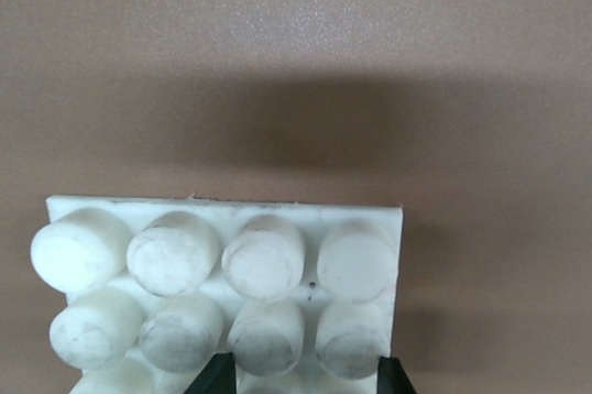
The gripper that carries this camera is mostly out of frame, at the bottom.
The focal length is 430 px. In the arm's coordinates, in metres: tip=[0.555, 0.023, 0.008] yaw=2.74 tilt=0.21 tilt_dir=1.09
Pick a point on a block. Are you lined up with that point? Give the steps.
Block: at (170, 282)
Going straight down, the gripper lands at: (310, 363)
Error right in the picture ≈ -0.043 m
Error up in the picture ≈ 0.046 m
Picture right, in the arm's axes = (cos(yaw), sin(yaw)) = (cos(2.74), sin(2.74)) = (-0.920, 0.391)
Picture up, in the arm's axes = (-sin(yaw), cos(yaw)) = (-0.391, -0.920)
Move = error right × picture right + error up × picture up = -0.043 × (-0.920, 0.391) + 0.046 × (-0.391, -0.920) = (0.022, -0.059) m
New position = tip + move = (0.555, 0.023) + (0.022, -0.059) = (0.577, -0.036) m
Distance to move = √(0.022² + (-0.059)²) = 0.063 m
Lined up (within 0.02 m)? 0.063 ≥ 0.02, so no
